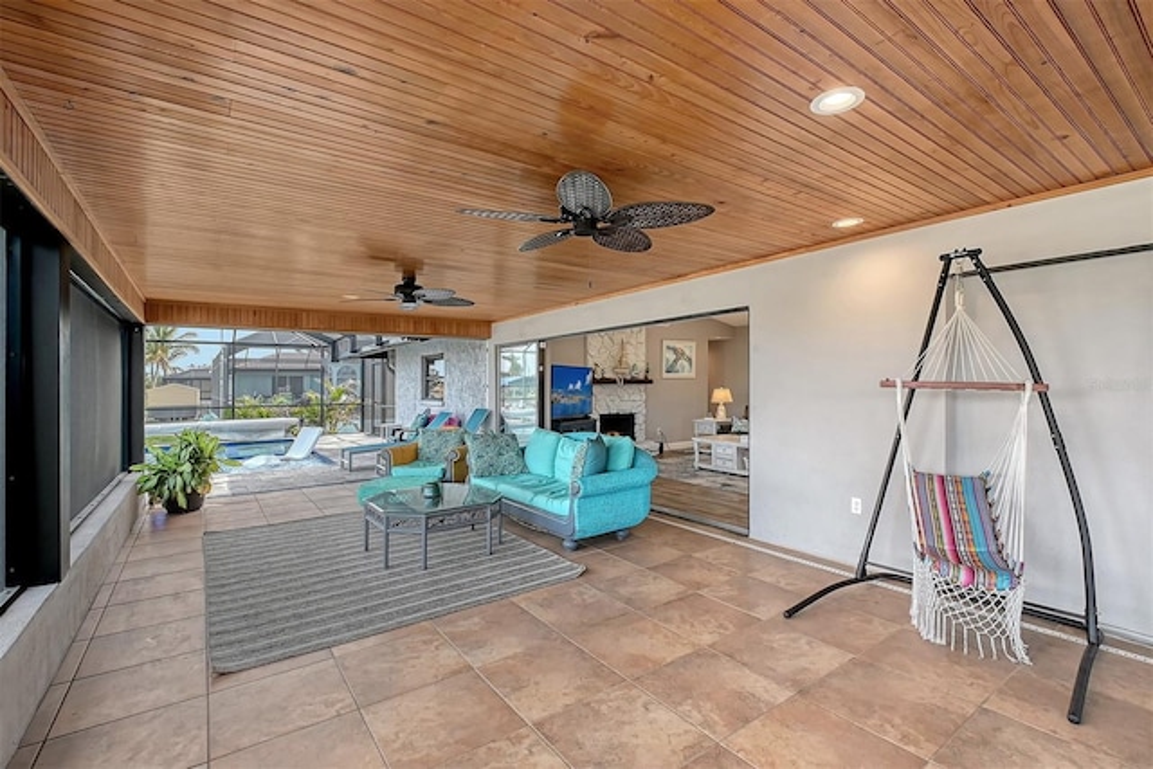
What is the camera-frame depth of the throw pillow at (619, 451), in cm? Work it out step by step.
Edges: (619, 435), (619, 471)
Real span across the line of sight ≈ 30.9 cm
Span in pixels = 471 - 435 = 36 px
Focal length ≈ 540 px
Depth = focal length * real span / span in pixels = 540 * 30.9 / 36 = 463.5 cm
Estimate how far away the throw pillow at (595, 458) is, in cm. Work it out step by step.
Edges: (599, 434), (593, 475)
Real span across the line of sight ≈ 33.1 cm
Span in pixels = sqrt((599 - 593)^2 + (475 - 434)^2) = 41 px
Depth = focal length * real span / span in pixels = 540 * 33.1 / 41 = 436.0 cm
